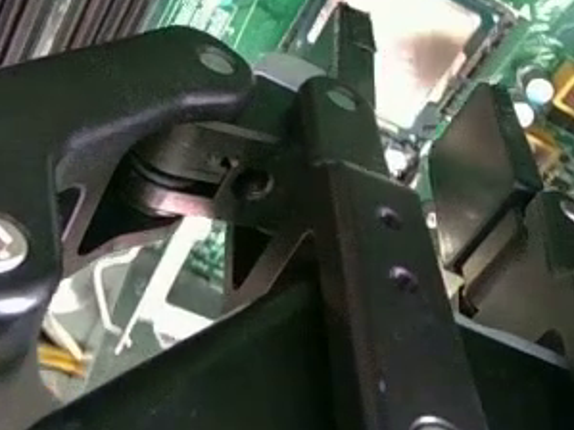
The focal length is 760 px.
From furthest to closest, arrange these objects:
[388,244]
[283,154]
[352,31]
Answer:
1. [352,31]
2. [283,154]
3. [388,244]

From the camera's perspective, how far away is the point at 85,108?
8.9 centimetres

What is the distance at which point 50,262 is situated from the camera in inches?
2.74

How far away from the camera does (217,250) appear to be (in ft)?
0.672

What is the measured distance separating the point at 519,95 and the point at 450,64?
1.9cm

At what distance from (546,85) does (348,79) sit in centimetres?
6.7

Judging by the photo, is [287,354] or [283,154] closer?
[287,354]

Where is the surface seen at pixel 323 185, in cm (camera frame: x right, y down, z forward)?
(0.4, -0.4, 9.1)

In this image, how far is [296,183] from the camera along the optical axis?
98mm

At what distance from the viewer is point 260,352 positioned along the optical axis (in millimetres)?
73

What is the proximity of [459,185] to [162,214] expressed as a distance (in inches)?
2.50

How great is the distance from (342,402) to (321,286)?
0.017 meters

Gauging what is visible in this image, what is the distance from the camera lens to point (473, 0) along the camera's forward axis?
16.2 cm

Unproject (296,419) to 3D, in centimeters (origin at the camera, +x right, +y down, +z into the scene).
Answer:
(0.1, 1.8, 6.9)

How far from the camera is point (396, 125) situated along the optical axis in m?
0.181

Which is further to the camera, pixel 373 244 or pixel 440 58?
pixel 440 58

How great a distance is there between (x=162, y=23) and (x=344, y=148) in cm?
9.0

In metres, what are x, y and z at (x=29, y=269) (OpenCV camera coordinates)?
(-0.022, 0.005, 0.068)

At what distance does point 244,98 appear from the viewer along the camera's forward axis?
4.33 inches

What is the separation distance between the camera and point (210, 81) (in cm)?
10.6

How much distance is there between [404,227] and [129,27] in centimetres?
10.4

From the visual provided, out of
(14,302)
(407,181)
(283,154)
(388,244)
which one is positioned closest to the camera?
(14,302)

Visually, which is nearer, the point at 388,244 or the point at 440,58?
the point at 388,244
